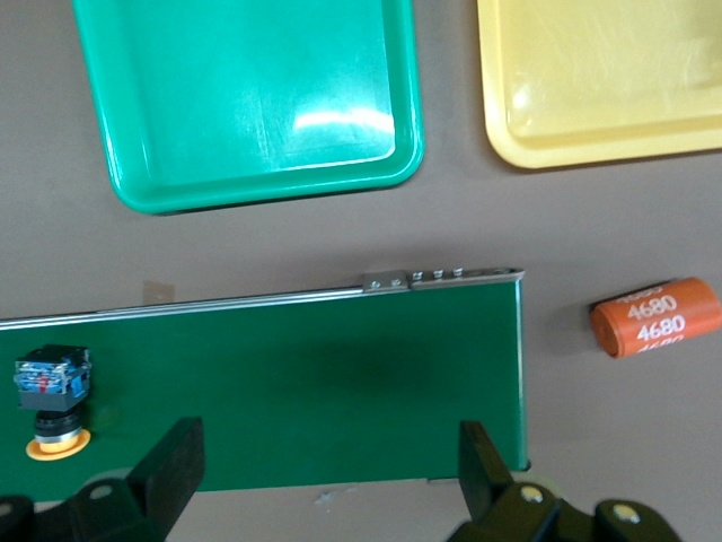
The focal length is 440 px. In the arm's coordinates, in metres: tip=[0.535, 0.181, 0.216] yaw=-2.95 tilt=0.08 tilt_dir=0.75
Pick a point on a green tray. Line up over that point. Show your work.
Green tray: pixel (231, 102)
Going straight down, the gripper lands at: (360, 323)
Gap right in the image ≈ -0.108 m
Gap up in the image ≈ 0.169 m
Image right, in the arm's axes = (cos(yaw), sin(yaw)) = (cos(-2.95), sin(-2.95)) = (-0.982, -0.190)
Image up, in the arm's axes = (-sin(yaw), cos(yaw)) = (0.190, -0.982)
Move = gap right × image right + gap up × image up = -0.108 × (-0.982, -0.190) + 0.169 × (0.190, -0.982) = (0.138, -0.145) m
Target = tip + move = (0.535, 0.181) + (0.138, -0.145) = (0.673, 0.036) m
Length of the move = √(0.138² + (-0.145)²) = 0.200 m
Already lined up (within 0.02 m)? 0.200 ≥ 0.02, so no
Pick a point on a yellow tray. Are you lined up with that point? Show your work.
Yellow tray: pixel (610, 79)
Going straight down, the gripper lands at: (360, 323)
Gap right in the image ≈ 0.194 m
Gap up in the image ≈ 0.178 m
Image right, in the arm's axes = (cos(yaw), sin(yaw)) = (cos(-2.95), sin(-2.95)) = (-0.982, -0.190)
Image up, in the arm's axes = (-sin(yaw), cos(yaw)) = (0.190, -0.982)
Move = gap right × image right + gap up × image up = 0.194 × (-0.982, -0.190) + 0.178 × (0.190, -0.982) = (-0.157, -0.212) m
Target = tip + move = (0.535, 0.181) + (-0.157, -0.212) = (0.378, -0.031) m
Length of the move = √((-0.157)² + (-0.212)²) = 0.264 m
Lined up (within 0.02 m)? 0.264 ≥ 0.02, so no
